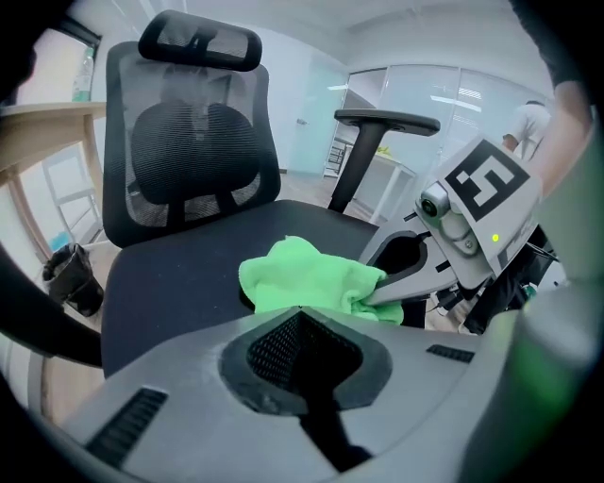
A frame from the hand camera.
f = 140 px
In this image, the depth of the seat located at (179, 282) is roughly 14.1 cm.
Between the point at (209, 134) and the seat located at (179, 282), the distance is 32.9 cm.
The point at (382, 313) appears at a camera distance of 12.7 cm.
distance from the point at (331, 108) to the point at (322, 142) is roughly 78.6 cm
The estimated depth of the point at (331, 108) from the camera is 230.1 cm.
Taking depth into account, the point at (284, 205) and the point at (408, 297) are 34.2 cm apart.
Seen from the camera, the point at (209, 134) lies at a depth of 25.8 cm.
